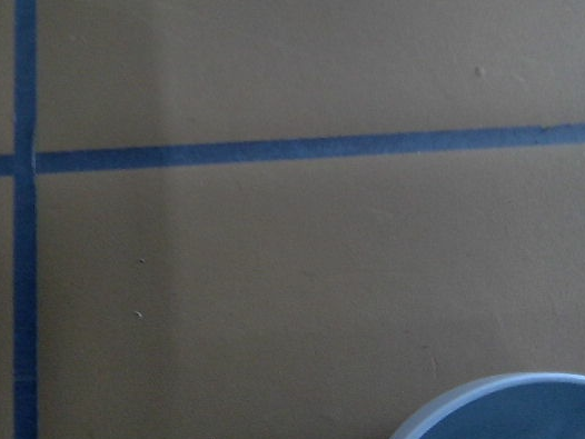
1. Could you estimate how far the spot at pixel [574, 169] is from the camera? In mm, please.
229 mm.
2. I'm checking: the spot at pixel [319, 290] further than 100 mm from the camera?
Yes.
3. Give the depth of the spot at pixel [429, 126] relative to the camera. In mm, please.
230 mm.
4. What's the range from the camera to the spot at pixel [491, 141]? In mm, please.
230 mm.
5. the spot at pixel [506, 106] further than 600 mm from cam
No.
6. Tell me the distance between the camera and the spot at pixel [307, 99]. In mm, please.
230 mm.
